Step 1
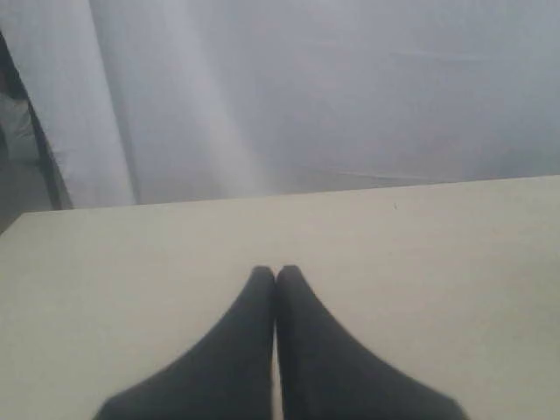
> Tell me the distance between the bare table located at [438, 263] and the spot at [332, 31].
Between the bare table located at [438, 263] and the spot at [332, 31], the distance is 497 mm.
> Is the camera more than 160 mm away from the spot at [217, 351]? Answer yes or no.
No
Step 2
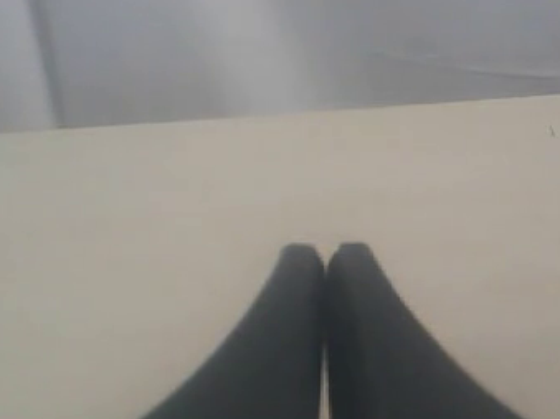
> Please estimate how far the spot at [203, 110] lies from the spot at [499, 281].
The distance of the spot at [203, 110] from the spot at [499, 281] is about 478 mm.
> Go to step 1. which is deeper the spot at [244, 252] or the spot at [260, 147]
Checking the spot at [244, 252] against the spot at [260, 147], the farther from the camera turns out to be the spot at [260, 147].
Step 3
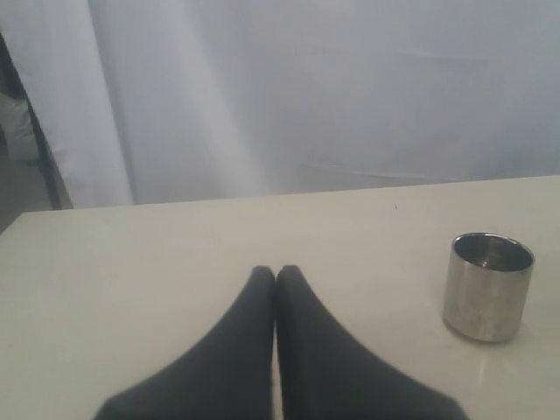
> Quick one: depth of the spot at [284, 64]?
From the look of it, the spot at [284, 64] is 820 mm from the camera.
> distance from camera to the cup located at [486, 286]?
Relative to the camera, the cup located at [486, 286] sits at a depth of 400 mm.
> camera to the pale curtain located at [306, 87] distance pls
From the lens, the pale curtain located at [306, 87] is about 844 mm away.
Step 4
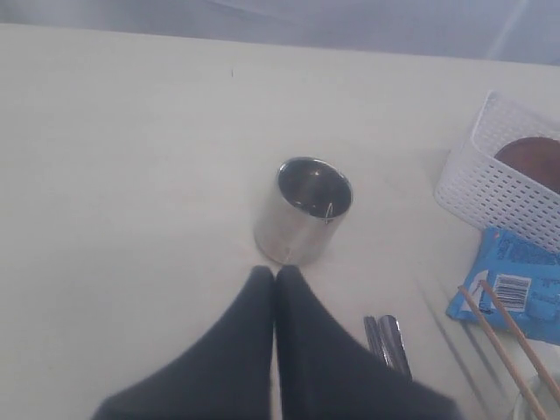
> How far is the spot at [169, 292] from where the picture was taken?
The z-distance from the camera to the spot at [169, 292] is 350 mm.
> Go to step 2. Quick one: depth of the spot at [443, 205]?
The spot at [443, 205] sits 622 mm from the camera.
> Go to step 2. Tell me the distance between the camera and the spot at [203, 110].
The photo places the spot at [203, 110] at a depth of 923 mm.
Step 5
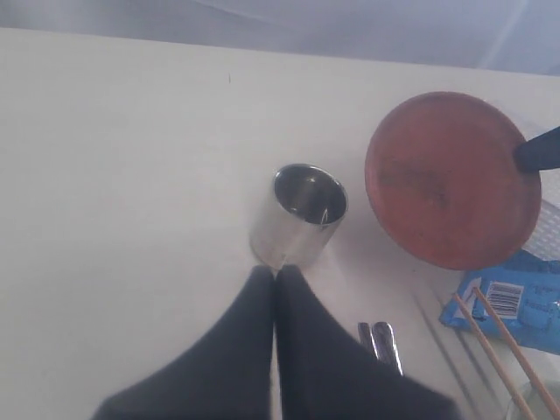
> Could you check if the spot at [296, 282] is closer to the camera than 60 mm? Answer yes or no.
No
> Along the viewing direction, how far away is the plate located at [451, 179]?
Relative to the camera, the plate located at [451, 179] sits at a depth of 367 mm.
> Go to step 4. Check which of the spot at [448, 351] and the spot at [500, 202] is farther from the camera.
Comparing how far the spot at [448, 351] and the spot at [500, 202] are from the camera, the farther is the spot at [500, 202].
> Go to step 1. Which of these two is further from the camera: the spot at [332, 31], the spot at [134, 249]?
Checking the spot at [332, 31] against the spot at [134, 249], the farther from the camera turns out to be the spot at [332, 31].
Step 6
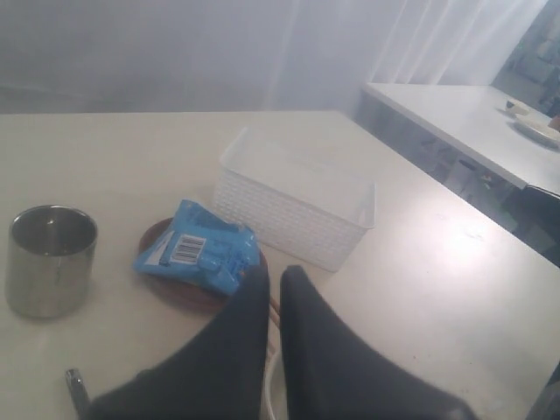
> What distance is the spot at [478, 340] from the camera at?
Relative to the camera, the spot at [478, 340] sits at a depth of 559 mm.
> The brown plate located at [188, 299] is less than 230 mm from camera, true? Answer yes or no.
No
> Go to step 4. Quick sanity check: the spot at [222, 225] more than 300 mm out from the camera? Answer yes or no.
Yes
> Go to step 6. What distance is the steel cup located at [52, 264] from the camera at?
In camera coordinates, the steel cup located at [52, 264] has a depth of 353 mm.
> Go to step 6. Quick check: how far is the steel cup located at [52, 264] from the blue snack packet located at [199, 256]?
In the real scene, the steel cup located at [52, 264] and the blue snack packet located at [199, 256] are separated by 137 mm, point to point.
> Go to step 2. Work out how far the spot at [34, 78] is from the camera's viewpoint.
From the lens, the spot at [34, 78] is about 880 mm away.
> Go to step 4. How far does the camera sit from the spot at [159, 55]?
The spot at [159, 55] has a depth from the camera of 581 mm.
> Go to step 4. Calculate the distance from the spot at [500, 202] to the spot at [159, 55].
Going straight from the spot at [500, 202] to the spot at [159, 55] covers 455 mm.
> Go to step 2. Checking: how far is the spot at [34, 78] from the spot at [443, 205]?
Measured in 3D, the distance from the spot at [34, 78] to the spot at [443, 205] is 486 mm.
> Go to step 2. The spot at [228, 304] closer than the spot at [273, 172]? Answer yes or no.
Yes
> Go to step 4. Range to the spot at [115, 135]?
The depth of the spot at [115, 135] is 463 mm.
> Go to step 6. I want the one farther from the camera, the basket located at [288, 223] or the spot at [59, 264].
Depth comparison of the basket located at [288, 223] and the spot at [59, 264]: the farther is the basket located at [288, 223].
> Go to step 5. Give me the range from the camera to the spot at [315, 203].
From where the picture was taken, the spot at [315, 203] is about 381 mm away.
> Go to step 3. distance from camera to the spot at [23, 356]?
The spot at [23, 356] appears at a camera distance of 448 mm.
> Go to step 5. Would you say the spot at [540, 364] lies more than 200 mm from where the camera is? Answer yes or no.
Yes
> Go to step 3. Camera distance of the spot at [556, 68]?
Along the camera's viewing axis, the spot at [556, 68] is 871 mm out.
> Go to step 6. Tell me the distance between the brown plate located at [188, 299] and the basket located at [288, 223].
The estimated distance from the basket located at [288, 223] to the brown plate located at [188, 299] is 168 mm.
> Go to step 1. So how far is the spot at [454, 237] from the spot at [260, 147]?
Straight-line distance, the spot at [454, 237] to the spot at [260, 147]: 454 mm.
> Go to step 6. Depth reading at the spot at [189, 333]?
The photo places the spot at [189, 333] at a depth of 427 mm.
